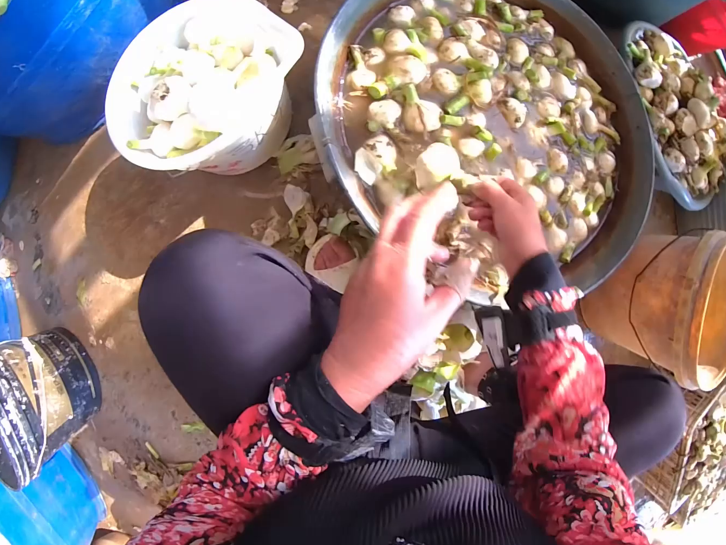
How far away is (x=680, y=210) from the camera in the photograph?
0.647 m

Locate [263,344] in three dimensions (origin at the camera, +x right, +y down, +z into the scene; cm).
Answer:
(-7.2, 5.2, 22.9)

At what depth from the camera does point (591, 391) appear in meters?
0.252

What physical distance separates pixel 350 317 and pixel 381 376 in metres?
0.047

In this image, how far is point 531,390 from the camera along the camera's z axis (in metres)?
0.284

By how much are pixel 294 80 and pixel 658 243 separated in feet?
2.687

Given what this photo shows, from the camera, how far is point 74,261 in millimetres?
571

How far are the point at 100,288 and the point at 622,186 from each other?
1129mm

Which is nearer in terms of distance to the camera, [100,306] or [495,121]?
[495,121]

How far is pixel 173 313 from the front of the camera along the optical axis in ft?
0.705

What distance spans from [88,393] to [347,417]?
0.768 metres

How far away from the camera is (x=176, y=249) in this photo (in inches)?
8.53

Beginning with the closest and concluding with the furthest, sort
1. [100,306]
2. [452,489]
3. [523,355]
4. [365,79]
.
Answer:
1. [452,489]
2. [523,355]
3. [365,79]
4. [100,306]

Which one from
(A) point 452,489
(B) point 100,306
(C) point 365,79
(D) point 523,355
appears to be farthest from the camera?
(B) point 100,306

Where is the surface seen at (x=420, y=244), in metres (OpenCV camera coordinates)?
(0.041, -0.020, 0.233)

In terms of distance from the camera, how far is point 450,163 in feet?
1.327

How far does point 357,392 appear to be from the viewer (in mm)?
217

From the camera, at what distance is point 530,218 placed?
1.058 feet

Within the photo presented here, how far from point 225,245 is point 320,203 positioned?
38.9 centimetres

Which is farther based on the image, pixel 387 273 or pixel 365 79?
pixel 365 79

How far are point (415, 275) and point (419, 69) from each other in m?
0.397

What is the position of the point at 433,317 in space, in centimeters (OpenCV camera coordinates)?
(5.0, 3.2, 22.8)
